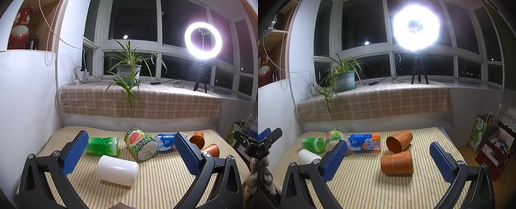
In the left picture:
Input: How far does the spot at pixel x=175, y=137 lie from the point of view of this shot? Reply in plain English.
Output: The camera is separated from the spot at pixel x=175, y=137 by 10.1 cm.
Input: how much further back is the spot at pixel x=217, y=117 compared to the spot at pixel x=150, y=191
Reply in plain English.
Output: The extra depth of the spot at pixel x=217, y=117 over the spot at pixel x=150, y=191 is 29.9 cm.
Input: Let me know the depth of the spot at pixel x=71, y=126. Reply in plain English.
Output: The spot at pixel x=71, y=126 lies at roughly 51.7 cm from the camera.
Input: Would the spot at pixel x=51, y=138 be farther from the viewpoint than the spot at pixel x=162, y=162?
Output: yes
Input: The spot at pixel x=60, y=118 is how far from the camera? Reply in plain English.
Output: The spot at pixel x=60, y=118 has a depth from the camera of 49.0 cm.
